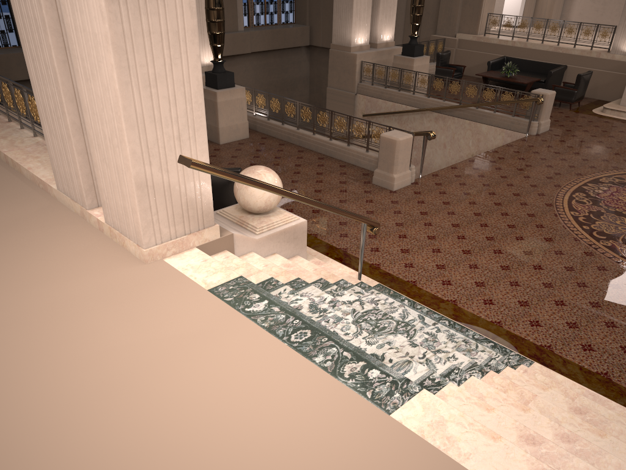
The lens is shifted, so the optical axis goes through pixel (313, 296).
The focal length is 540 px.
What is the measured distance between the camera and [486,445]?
2.89 m

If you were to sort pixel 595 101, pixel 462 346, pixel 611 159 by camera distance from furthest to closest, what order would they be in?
pixel 595 101
pixel 611 159
pixel 462 346

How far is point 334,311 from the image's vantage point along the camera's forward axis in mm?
4401

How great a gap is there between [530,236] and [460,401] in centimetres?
461

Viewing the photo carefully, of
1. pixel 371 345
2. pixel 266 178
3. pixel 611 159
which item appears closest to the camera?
pixel 371 345

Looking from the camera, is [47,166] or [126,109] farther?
[47,166]

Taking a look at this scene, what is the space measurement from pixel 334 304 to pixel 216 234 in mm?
1269

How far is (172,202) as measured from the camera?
442 cm

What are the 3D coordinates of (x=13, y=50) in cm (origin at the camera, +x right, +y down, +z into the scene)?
(-815, -669, 1464)

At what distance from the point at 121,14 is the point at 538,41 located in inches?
600

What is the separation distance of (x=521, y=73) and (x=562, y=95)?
207 centimetres

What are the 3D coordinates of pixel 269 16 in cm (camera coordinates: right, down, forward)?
(-165, -1056, 2033)

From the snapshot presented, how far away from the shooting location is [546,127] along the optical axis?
37.7 ft

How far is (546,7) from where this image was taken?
1901cm

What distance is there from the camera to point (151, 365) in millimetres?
3387

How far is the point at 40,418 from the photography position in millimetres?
2989

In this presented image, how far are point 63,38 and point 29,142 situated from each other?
2809mm

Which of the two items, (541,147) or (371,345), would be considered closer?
(371,345)

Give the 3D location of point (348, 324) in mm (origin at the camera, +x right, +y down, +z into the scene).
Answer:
(264, 203, 4041)

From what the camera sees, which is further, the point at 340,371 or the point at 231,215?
the point at 231,215

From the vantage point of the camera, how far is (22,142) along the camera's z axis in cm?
667

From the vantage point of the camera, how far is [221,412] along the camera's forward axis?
306cm

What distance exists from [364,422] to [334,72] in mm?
13315
